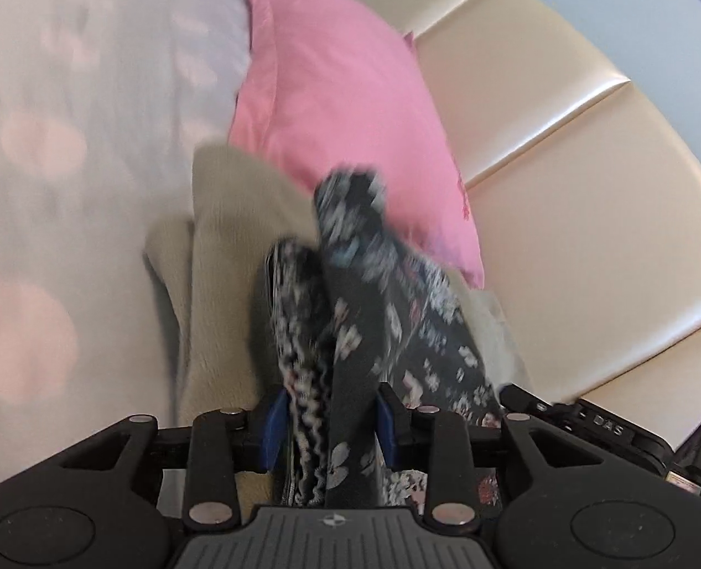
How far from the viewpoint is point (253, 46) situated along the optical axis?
1.987ft

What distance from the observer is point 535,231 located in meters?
0.72

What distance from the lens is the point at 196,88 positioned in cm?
40.4

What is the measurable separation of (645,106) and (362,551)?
870 mm

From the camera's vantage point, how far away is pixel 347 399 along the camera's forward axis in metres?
0.13

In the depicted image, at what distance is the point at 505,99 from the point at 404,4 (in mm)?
511

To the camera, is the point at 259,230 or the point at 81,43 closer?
the point at 259,230

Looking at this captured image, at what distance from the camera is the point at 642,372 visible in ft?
1.83

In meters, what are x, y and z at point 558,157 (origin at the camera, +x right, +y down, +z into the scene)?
(0.407, -0.248, 0.707)

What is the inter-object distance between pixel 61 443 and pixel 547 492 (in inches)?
7.64

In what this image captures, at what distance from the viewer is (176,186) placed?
0.985ft

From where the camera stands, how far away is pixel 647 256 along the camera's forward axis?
0.58 meters

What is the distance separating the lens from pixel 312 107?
1.551 feet

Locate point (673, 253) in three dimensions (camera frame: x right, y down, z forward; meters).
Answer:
(0.554, -0.057, 0.544)

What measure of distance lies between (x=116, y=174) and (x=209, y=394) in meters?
0.20

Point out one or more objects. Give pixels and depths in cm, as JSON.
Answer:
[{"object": "pink pillow", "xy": [331, 102], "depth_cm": 48.7}, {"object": "bed", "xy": [26, 146], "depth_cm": 20.1}]

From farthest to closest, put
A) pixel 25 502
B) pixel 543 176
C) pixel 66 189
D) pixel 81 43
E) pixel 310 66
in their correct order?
1. pixel 543 176
2. pixel 310 66
3. pixel 81 43
4. pixel 66 189
5. pixel 25 502

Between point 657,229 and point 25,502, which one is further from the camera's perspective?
point 657,229
